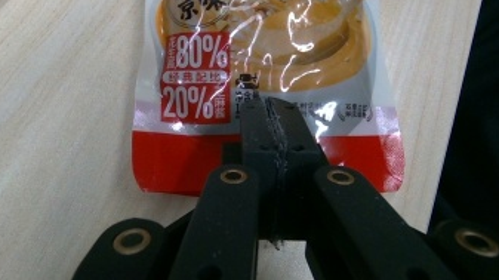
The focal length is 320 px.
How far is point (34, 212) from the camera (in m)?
0.100
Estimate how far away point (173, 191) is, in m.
0.100
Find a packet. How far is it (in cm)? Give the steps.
Location: (261, 3)
Endpoints: (141, 60), (382, 60)
Size in the image = 382 - 141 = 241 px
Real size ≈ 9.2 cm
Depth = focal length × real size / size in the image = 320 × 9.2 / 241 = 12.2 cm
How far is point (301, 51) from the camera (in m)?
0.116
